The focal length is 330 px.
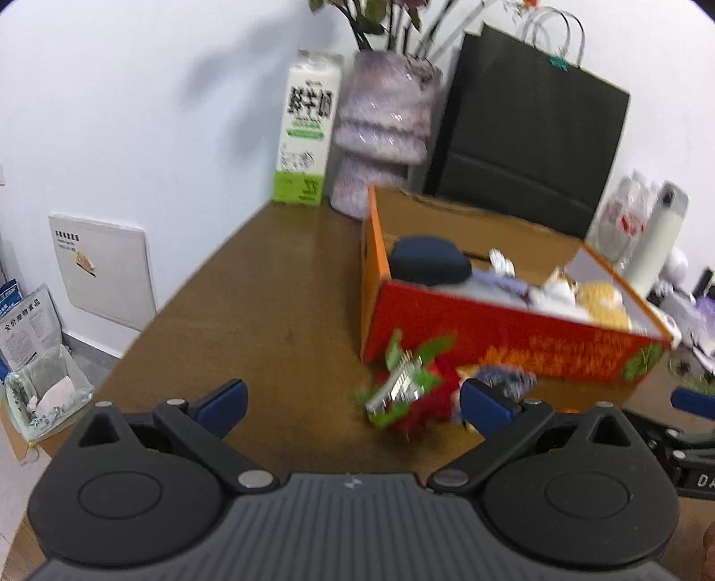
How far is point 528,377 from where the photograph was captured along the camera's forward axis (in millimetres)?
199

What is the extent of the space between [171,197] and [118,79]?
12.41 inches

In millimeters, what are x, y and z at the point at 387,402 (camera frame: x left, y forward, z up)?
(-19, 185, -59)

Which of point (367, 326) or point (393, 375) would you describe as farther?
point (367, 326)

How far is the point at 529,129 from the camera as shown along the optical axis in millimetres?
371

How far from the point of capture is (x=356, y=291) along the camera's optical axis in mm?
317

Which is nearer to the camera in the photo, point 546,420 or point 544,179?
point 546,420

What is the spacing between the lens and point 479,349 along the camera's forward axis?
224mm

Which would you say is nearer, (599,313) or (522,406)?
(522,406)

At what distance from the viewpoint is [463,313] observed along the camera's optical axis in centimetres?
20.4

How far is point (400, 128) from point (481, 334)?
11.53 inches

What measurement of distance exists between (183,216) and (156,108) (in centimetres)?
24.1

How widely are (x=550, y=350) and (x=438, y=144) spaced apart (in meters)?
0.359

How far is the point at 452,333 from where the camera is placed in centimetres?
21.5

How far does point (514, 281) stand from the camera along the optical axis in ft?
0.911

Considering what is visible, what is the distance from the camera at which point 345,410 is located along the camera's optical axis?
0.665 feet

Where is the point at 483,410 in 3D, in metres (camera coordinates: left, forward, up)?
(-0.048, 0.113, -0.042)

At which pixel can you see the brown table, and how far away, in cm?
(250, 322), 25.4 cm
